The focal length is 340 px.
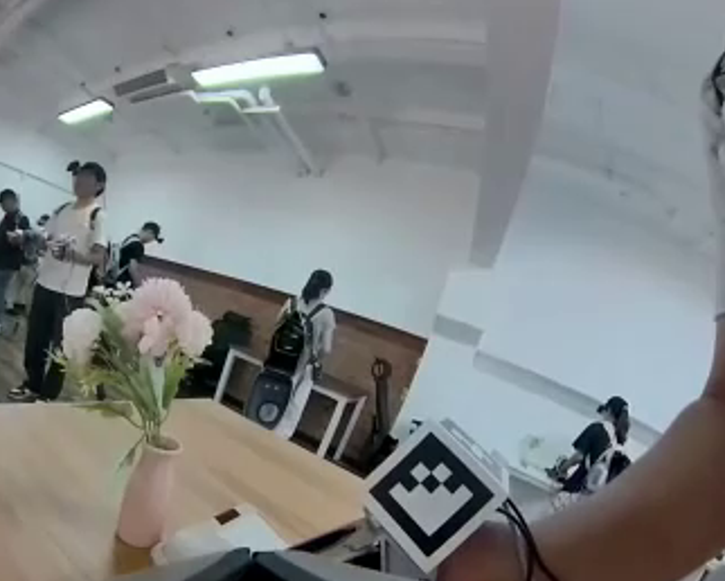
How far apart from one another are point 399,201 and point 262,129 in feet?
5.083

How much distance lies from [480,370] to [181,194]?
13.866 ft

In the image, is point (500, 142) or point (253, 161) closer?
point (500, 142)

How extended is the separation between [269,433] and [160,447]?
2.037ft

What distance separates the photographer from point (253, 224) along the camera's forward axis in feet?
12.975

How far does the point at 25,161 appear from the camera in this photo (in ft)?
11.583

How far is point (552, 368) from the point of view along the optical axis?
117.55 inches

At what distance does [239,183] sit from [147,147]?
209.4 centimetres

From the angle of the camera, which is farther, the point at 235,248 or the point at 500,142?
the point at 235,248

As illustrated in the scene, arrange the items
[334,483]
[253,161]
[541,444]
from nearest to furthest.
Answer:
[334,483], [541,444], [253,161]

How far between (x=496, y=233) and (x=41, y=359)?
3.212 m

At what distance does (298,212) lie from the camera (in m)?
3.862

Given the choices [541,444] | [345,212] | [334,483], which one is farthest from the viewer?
[345,212]

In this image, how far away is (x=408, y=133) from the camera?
133.63 inches

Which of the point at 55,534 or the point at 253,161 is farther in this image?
the point at 253,161

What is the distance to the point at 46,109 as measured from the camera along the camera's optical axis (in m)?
3.668

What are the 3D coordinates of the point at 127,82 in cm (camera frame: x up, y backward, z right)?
(221.5, -272.9, -205.0)

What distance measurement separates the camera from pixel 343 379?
3.373 metres

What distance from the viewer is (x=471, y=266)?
10.218 ft

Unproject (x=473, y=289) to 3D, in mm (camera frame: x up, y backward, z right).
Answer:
(28, -3058, 945)

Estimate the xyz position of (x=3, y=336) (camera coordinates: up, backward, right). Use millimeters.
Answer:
(-225, -2267, -3660)

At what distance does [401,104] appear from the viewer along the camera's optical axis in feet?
10.075

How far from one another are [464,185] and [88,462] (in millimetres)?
3726
